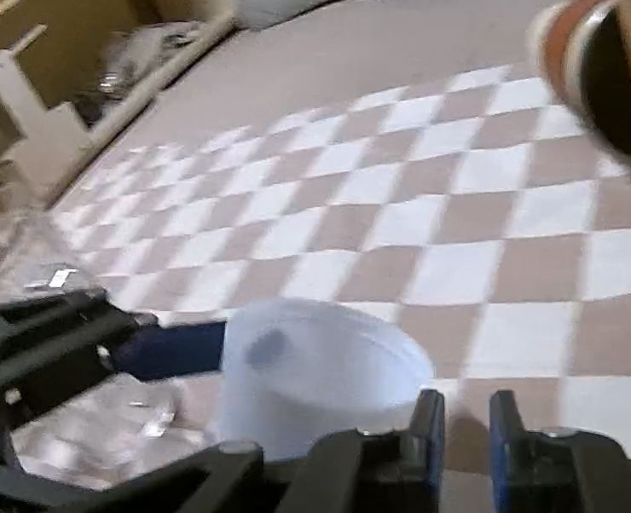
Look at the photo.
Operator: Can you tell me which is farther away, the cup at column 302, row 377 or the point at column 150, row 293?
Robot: Farther: the point at column 150, row 293
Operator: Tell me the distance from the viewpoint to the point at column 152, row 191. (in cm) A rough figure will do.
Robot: The depth is 55cm.
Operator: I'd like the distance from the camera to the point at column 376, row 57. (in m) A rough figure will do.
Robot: About 0.77m from the camera.
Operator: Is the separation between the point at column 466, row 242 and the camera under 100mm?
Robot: Nope
